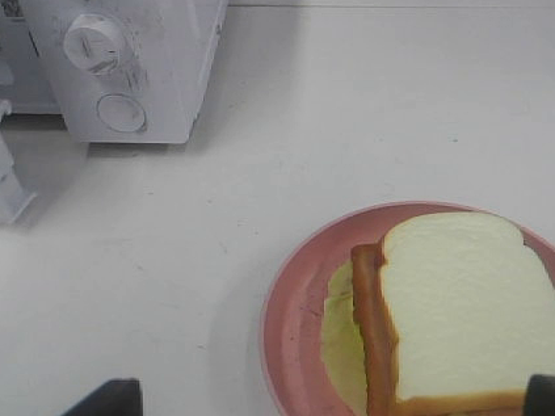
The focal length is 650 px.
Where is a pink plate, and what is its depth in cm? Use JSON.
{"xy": [312, 410], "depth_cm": 37.5}
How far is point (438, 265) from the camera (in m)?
0.392
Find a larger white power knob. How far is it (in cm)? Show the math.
Pixel: (97, 46)
Opposite edges: (75, 65), (116, 24)
Size in the image = sqrt((116 - 75)**2 + (65 - 24)**2) = 58 px
True size ~ 4.1 cm
Distance = focal length * true size / size in the image = 650 * 4.1 / 58 = 45.9 cm
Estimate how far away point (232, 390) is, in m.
0.392
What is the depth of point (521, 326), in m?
0.363
